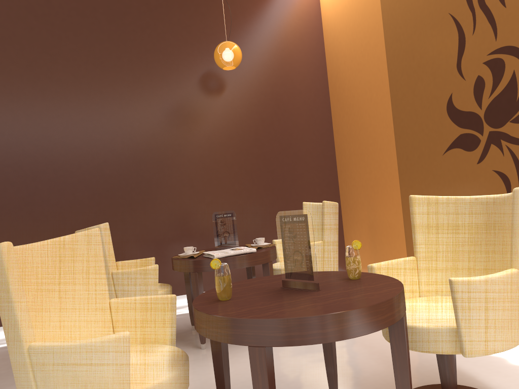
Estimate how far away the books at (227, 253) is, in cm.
350.5
